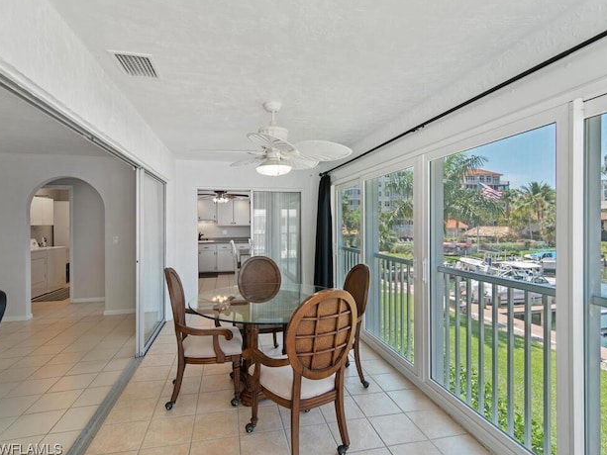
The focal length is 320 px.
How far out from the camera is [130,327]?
418 centimetres

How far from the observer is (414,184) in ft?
8.87

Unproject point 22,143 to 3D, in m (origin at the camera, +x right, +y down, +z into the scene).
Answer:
(-3.45, -1.03, 3.91)

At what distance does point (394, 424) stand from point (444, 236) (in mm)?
1374

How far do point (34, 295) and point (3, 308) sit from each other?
4.31 m

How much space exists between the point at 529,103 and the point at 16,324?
587cm

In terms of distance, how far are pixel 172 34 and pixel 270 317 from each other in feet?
5.91

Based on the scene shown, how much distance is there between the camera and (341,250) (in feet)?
15.1

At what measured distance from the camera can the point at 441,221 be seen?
250 cm

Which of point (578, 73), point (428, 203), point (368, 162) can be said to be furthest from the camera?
point (368, 162)

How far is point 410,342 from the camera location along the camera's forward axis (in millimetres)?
3012

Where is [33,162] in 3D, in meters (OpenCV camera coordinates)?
(-3.77, -0.90, 4.45)

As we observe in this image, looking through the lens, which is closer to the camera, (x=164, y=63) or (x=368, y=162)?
(x=164, y=63)

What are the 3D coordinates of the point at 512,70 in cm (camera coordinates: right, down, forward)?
(115, -86, 176)

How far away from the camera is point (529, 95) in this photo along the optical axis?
1662 millimetres

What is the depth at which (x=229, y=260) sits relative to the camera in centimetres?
870

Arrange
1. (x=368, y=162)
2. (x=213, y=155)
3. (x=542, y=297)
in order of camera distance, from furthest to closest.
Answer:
(x=213, y=155)
(x=368, y=162)
(x=542, y=297)

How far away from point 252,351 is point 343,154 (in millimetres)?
1491

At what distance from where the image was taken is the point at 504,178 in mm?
1931

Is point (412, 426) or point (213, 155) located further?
point (213, 155)

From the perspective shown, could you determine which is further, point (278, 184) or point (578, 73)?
point (278, 184)

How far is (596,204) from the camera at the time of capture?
4.70 feet

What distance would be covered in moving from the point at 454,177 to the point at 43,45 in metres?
2.47
